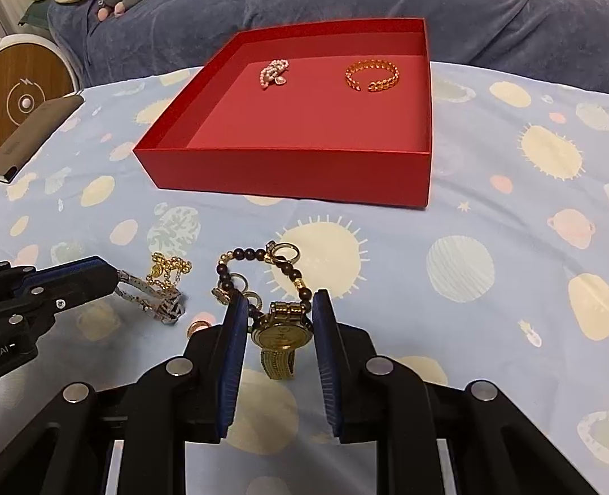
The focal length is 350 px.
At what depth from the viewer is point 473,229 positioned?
0.218 m

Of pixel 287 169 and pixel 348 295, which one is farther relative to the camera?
pixel 287 169

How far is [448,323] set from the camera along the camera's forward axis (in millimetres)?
188

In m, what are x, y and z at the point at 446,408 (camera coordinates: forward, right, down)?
(0.070, 0.033, 0.038)

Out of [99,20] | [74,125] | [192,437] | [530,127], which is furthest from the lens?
[99,20]

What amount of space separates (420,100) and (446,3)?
501 mm

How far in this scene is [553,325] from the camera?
0.168 m

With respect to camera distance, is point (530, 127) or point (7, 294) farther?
point (530, 127)

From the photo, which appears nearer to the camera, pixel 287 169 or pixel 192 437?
pixel 192 437

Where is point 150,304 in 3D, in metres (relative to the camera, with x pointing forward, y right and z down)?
(0.219, -0.104, 0.041)

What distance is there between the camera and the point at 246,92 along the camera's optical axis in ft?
1.217

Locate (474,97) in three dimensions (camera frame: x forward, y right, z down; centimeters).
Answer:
(29.4, 17.4, -14.4)

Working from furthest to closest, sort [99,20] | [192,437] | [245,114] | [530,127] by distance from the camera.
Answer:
[99,20] → [245,114] → [530,127] → [192,437]

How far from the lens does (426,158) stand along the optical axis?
0.631 ft

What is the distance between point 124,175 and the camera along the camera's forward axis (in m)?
0.326

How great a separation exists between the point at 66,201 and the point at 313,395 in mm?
336

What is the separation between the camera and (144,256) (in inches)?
10.15

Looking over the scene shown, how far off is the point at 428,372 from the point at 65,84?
1388mm

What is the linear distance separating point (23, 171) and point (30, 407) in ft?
1.291

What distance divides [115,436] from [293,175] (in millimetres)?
203

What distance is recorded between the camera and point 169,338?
8.42 inches

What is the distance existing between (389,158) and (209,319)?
153 millimetres

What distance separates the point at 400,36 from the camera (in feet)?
1.094
